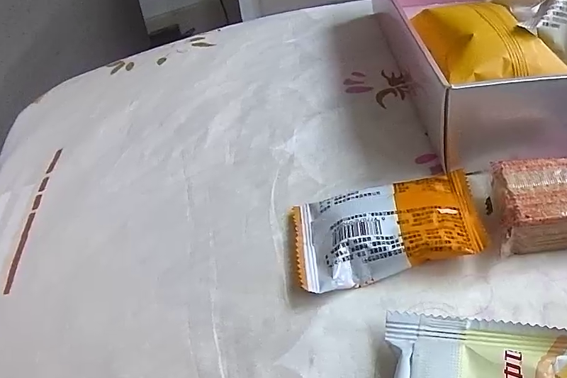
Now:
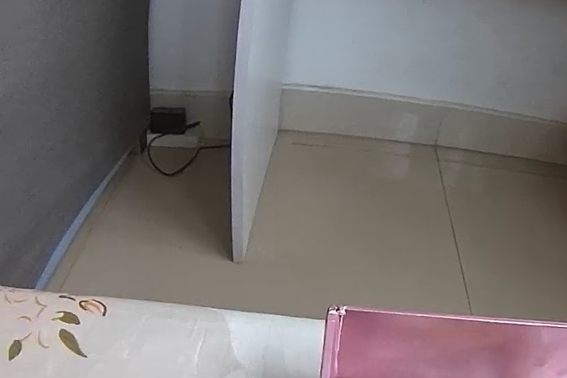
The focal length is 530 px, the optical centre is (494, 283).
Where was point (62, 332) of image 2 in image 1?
[194, 44]
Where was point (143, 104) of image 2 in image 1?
[142, 31]
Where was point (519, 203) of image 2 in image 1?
hidden
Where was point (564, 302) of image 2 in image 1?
hidden
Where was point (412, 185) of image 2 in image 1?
hidden
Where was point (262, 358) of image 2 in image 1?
[332, 16]
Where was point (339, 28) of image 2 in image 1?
out of view
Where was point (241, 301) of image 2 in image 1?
hidden
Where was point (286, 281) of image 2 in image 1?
hidden
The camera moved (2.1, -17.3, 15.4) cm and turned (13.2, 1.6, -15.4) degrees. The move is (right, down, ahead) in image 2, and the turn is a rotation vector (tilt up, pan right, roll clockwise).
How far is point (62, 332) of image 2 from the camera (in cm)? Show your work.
In image 1: (194, 44)
Lens distortion: too large to triangulate
Depth by eye ≈ 18.6 cm
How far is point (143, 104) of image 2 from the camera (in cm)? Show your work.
In image 1: (142, 31)
Lens distortion: too large to triangulate
Depth by eye ≈ 74.7 cm
